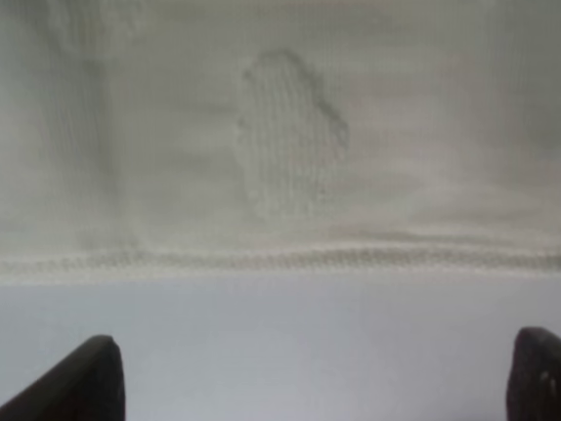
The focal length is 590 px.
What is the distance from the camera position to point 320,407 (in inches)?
7.26

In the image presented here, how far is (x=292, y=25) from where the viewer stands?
0.460 ft

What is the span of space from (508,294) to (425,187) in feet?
0.138

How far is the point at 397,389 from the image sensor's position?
0.182m

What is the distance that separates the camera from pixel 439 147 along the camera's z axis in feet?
0.499

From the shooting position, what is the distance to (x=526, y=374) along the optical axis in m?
0.100

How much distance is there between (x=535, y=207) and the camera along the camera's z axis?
15.8 centimetres

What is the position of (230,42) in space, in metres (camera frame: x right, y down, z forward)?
(-0.012, -0.040, 0.142)

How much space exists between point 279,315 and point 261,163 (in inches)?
1.93

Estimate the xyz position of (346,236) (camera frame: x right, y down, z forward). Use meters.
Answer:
(0.018, 0.007, 0.161)

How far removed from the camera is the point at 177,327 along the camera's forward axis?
176mm

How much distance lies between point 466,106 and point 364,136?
2.6 cm

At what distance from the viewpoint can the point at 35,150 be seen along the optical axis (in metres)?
0.151

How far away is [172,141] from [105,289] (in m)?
0.051

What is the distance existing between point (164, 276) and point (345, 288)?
0.051 metres

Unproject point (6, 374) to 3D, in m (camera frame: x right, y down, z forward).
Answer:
(-0.083, 0.050, 0.183)

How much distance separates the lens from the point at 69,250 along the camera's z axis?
16.1 cm

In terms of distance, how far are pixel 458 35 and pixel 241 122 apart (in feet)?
0.183
